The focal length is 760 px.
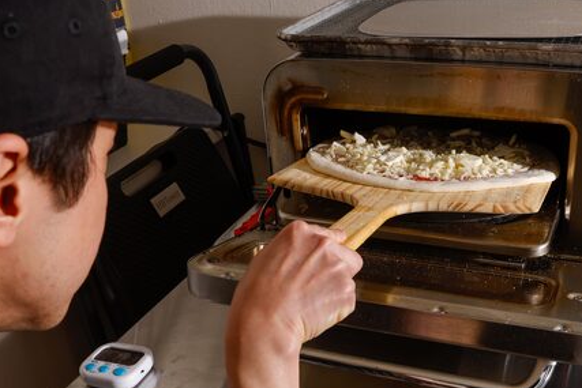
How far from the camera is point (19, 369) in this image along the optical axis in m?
1.37

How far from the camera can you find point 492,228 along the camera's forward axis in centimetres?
95

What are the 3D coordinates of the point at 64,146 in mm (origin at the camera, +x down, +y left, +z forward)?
(-37, 181, 646)

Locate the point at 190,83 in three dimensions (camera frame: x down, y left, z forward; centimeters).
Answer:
(-23, 21, 168)

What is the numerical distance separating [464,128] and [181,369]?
1.74 feet

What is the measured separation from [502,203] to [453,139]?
0.21 metres

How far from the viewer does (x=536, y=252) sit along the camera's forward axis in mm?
886

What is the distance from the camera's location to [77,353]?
1.44 meters

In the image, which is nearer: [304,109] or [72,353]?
[304,109]

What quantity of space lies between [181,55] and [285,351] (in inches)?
29.9

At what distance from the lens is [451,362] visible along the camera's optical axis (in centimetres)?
96

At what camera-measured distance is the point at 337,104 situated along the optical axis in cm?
103

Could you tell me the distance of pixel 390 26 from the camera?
1.04m

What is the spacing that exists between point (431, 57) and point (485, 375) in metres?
0.41

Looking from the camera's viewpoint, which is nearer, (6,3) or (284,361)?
(6,3)

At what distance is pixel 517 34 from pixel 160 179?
2.38 ft

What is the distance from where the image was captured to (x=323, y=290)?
2.66ft

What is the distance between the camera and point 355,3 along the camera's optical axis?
131cm

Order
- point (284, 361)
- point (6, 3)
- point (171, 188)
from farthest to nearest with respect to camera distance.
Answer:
point (171, 188) → point (284, 361) → point (6, 3)

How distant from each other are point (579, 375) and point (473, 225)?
0.24 meters

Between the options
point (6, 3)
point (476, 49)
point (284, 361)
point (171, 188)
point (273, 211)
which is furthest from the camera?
point (171, 188)

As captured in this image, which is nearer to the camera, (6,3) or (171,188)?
(6,3)

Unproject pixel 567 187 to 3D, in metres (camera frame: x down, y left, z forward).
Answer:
(-0.01, -0.35, 0.93)
